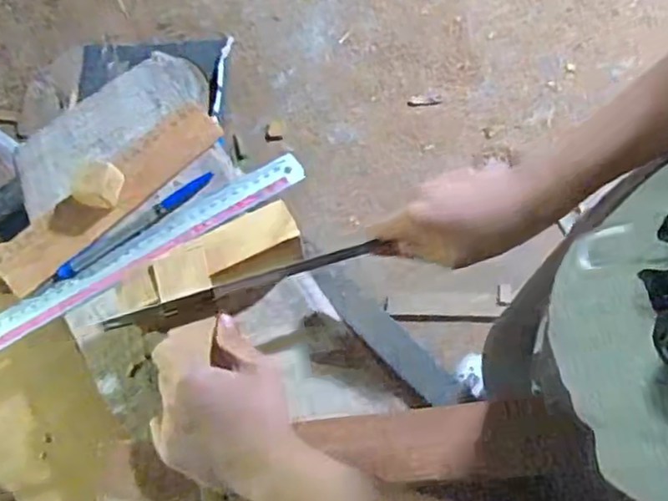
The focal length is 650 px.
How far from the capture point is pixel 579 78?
142.3 centimetres

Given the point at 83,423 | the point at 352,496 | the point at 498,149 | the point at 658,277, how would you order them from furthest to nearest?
1. the point at 498,149
2. the point at 83,423
3. the point at 352,496
4. the point at 658,277

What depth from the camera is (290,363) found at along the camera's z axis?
0.475m

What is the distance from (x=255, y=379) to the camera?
1.345 ft

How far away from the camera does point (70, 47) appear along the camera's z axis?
1.552 m

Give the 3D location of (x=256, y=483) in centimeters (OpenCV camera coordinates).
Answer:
(-4.5, 13.6, 37.7)

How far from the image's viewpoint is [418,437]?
1.343 feet

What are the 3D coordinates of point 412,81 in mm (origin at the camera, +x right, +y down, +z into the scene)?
(175, -379, 1456)

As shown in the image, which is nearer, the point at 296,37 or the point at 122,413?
the point at 122,413

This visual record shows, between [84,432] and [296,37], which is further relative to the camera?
[296,37]

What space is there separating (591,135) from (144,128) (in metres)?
0.363

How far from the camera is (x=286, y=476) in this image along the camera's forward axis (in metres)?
0.375

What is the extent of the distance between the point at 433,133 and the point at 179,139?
3.016 feet

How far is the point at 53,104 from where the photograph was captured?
5.032 feet

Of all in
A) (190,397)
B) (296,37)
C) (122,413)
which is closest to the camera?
(190,397)

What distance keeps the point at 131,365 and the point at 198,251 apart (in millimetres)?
106

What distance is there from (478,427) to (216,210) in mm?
266

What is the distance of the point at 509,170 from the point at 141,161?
0.307 meters

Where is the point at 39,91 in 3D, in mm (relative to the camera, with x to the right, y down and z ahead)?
(-696, -376, 1526)

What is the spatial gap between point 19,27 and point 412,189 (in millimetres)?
1050

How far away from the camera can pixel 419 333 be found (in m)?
1.218

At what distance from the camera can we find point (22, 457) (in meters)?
0.519

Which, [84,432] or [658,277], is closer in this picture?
[658,277]
